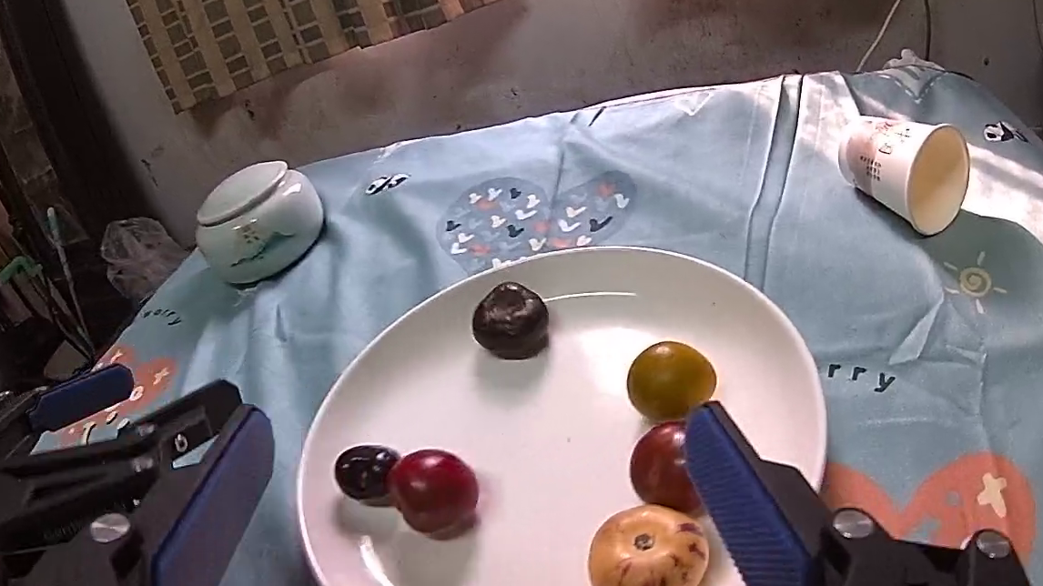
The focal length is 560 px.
(1) The wrinkled dark fruit at (513, 322) width? A rough figure will do.
Solution: It measures about 47 millimetres.
(2) please estimate depth for the paper cup
A rough figure will do.
Solution: The depth is 258 millimetres.
